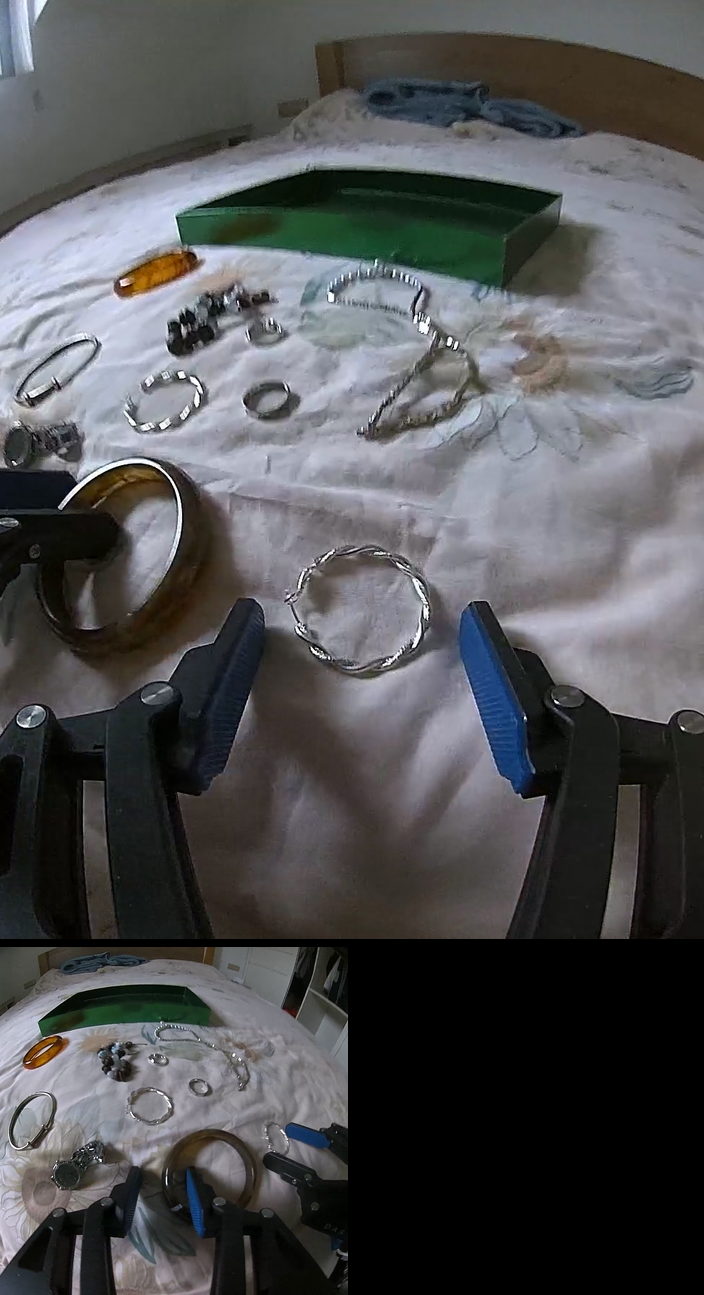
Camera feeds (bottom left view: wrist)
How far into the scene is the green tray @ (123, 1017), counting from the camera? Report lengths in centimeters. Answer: 21.4 cm
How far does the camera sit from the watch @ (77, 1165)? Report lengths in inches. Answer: 4.1 in
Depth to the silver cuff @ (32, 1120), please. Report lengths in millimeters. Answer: 121 mm
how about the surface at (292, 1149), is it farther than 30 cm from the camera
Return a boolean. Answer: false
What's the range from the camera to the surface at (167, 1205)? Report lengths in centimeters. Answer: 10.1 cm
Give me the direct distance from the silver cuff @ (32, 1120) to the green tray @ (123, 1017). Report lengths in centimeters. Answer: 19.8 cm
